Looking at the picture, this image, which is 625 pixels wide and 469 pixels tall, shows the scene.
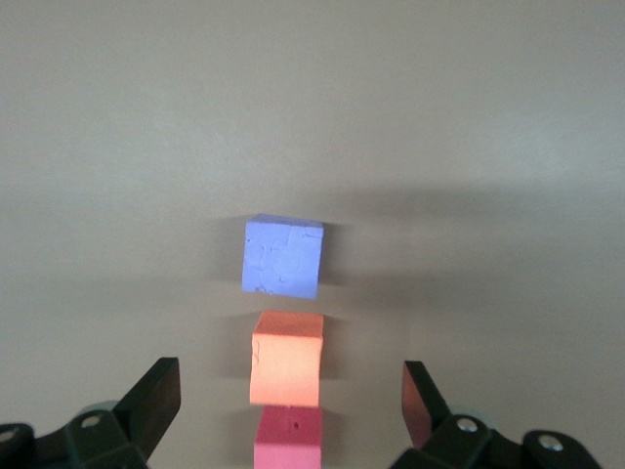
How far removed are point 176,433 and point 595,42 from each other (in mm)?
549

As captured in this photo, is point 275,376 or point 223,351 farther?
point 223,351

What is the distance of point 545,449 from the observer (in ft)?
0.306

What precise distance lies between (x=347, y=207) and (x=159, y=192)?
17.8 cm

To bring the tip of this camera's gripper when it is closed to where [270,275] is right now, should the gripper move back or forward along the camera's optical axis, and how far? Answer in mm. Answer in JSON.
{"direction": "forward", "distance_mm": 142}

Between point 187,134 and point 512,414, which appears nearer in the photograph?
point 187,134

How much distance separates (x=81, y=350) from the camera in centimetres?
38.2

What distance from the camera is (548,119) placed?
342mm

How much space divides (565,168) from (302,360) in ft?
0.974

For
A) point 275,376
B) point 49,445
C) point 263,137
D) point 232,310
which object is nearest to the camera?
point 49,445

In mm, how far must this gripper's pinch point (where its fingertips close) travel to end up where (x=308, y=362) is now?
160

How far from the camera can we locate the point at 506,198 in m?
0.353

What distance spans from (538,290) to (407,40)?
0.266 meters

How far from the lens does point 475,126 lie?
1.128ft

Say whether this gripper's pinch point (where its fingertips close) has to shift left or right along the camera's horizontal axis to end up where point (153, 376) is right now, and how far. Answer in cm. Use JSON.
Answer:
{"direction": "left", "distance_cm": 4.6}

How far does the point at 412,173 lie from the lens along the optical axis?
351mm

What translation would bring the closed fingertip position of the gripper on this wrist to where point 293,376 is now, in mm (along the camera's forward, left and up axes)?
(156, 8, -55)

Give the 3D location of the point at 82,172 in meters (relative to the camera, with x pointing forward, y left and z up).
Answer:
(0.355, 0.220, 0.063)

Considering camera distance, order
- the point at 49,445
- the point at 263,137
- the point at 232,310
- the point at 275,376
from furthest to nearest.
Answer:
the point at 232,310, the point at 263,137, the point at 275,376, the point at 49,445

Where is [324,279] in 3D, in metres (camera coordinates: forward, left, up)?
(0.368, -0.009, -0.040)

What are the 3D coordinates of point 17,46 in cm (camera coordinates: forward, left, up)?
(33.8, 26.8, 17.2)

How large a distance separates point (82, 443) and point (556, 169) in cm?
39.7

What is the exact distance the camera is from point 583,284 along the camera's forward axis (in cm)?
36.5

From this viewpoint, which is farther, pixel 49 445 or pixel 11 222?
pixel 11 222

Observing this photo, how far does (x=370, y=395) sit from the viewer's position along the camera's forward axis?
0.386 metres

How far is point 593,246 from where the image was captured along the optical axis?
359 millimetres

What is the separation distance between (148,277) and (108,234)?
5.6cm
